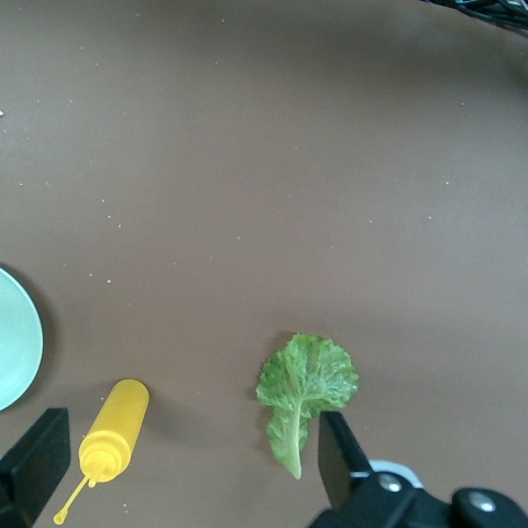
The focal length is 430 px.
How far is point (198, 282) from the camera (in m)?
0.517
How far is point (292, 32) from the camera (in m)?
0.486
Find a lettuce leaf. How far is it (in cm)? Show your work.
Position in the image: (309, 378)
Edges: (269, 440), (334, 342)
Size in pixels = sqrt((334 - 269)**2 + (440 - 342)**2) = 118 px
True size ~ 14.5 cm
Depth = focal length * true size / size in pixels = 430 * 14.5 / 118 = 52.8 cm
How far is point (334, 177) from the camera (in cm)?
50.7
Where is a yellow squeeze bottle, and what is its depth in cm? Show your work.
Position in the image: (107, 446)
Edges: (80, 446), (127, 463)
Size in pixels = sqrt((127 - 80)**2 + (463 - 446)**2) = 50 px
True size ~ 4.7 cm
Depth = focal length * true size / size in pixels = 430 * 4.7 / 50 = 40.4 cm
